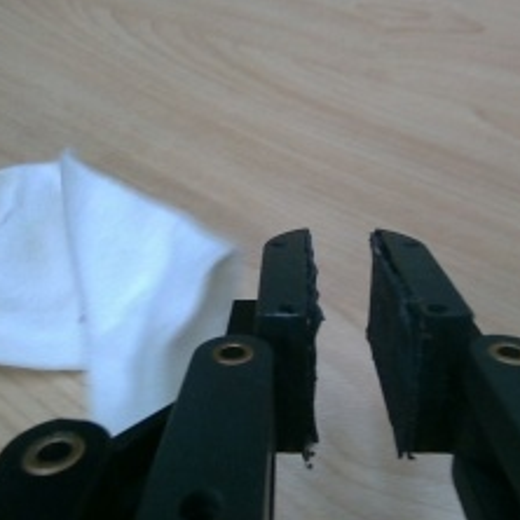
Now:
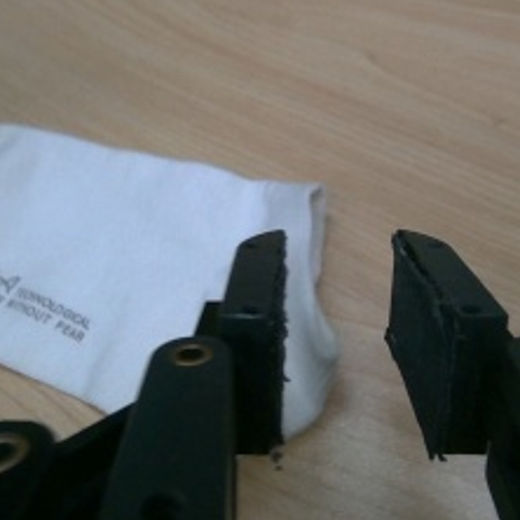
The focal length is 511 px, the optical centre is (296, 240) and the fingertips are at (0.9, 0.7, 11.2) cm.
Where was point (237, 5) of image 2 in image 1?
[329, 59]
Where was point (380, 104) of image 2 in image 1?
[498, 163]
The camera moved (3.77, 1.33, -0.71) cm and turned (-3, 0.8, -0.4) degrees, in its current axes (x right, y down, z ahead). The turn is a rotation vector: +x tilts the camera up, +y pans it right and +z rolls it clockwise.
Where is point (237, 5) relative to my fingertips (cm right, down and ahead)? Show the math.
Match in image 1: (329, 59)
Lens distortion: small
Without the rotation = (329, 59) rotated by (3, -0.8, 0.4) degrees = (324, 29)
Shift in x = 324 - 237 = 87 px
Pixels from centre = 324 - 296 = 28 px
Depth = (focal length × move right - pixels from centre × move ahead) / shift = (511 × 3.77 - 28 × (-0.71)) / 87 = (1926.47 - (-19.88)) / 87 = 1946.35 / 87 = 22.4 cm
Right of the camera = (x - centre x) × depth / focal length = (237 - 296) × 22.4 / 511 = -2.6 cm
Down from the camera = (y - centre y) × depth / focal length = (5 - 240) × 22.4 / 511 = -10.3 cm
From the fingertips = (right, down, depth) - fingertips = (-2.6, -10.3, 22.4) - (0.9, 0.7, 11.2) = (-3.5, -11.0, 11.2) cm
Between the fingers? no
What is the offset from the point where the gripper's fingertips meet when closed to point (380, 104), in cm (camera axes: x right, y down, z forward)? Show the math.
Match in image 1: (498, 163)
Lens distortion: small
Without the rotation = (498, 163) rotated by (3, -0.8, 0.4) degrees = (492, 137)
Shift in x = 492 - 380 = 112 px
Pixels from centre = 492 - 296 = 196 px
Depth = (focal length × move right - pixels from centre × move ahead) / shift = (511 × 3.77 - 196 × (-0.71)) / 112 = (1926.47 - (-139.16)) / 112 = 2065.63 / 112 = 18.4 cm
Right of the camera = (x - centre x) × depth / focal length = (380 - 296) × 18.4 / 511 = 3.0 cm
Down from the camera = (y - centre y) × depth / focal length = (104 - 240) × 18.4 / 511 = -4.9 cm
From the fingertips = (right, down, depth) - fingertips = (3.0, -4.9, 18.4) - (0.9, 0.7, 11.2) = (2.1, -5.6, 7.2) cm
Between the fingers? no
